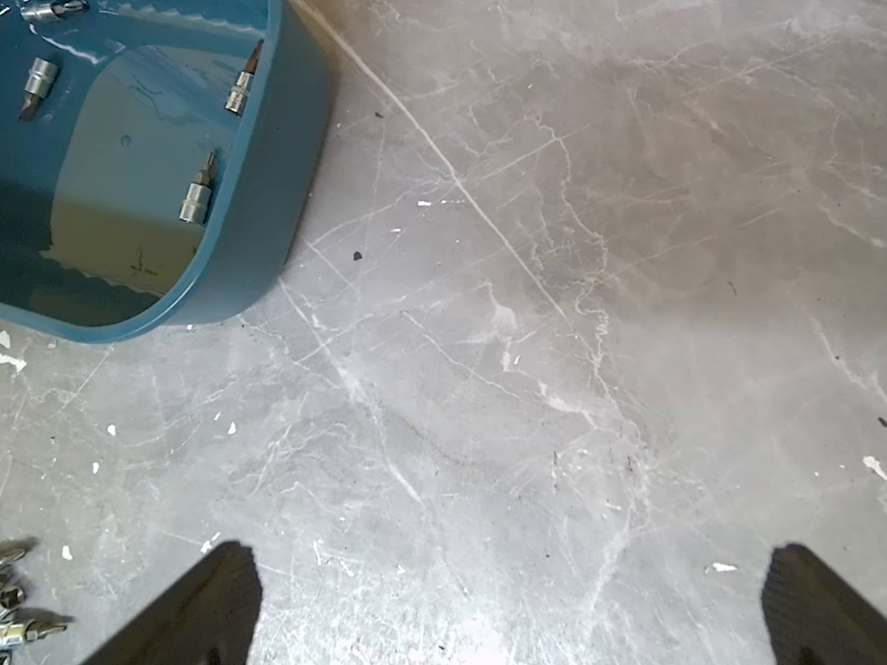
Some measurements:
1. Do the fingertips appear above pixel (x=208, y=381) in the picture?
No.
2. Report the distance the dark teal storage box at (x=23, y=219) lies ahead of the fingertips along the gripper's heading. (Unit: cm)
20.6cm.
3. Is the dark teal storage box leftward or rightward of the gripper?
Left.
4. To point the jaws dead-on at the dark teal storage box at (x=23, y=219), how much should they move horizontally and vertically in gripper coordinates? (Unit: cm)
25.7cm to the left, 2.5cm down.
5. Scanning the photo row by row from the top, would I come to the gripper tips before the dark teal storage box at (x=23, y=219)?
No.
